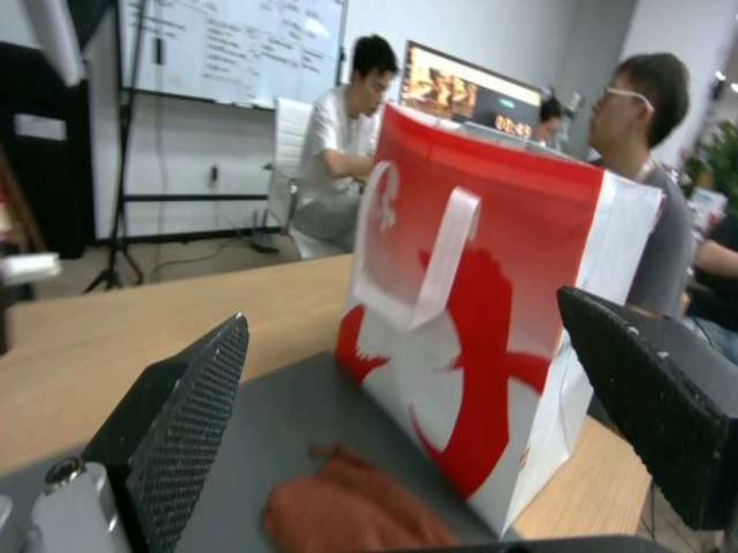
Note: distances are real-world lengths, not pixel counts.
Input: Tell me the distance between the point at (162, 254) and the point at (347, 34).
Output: about 1.8 meters
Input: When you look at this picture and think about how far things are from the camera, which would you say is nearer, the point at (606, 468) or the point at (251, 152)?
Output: the point at (606, 468)
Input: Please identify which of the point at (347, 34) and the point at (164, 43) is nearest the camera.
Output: the point at (164, 43)
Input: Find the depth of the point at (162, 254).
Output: about 2.5 meters
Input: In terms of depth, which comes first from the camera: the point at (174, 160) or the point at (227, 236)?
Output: the point at (174, 160)
